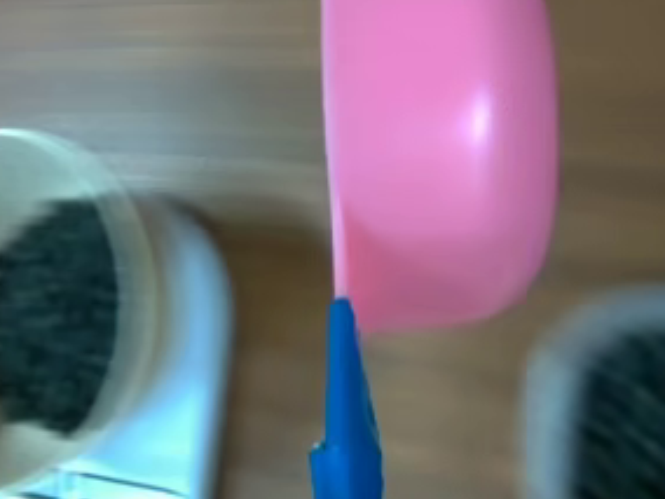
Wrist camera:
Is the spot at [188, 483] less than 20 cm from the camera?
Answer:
No
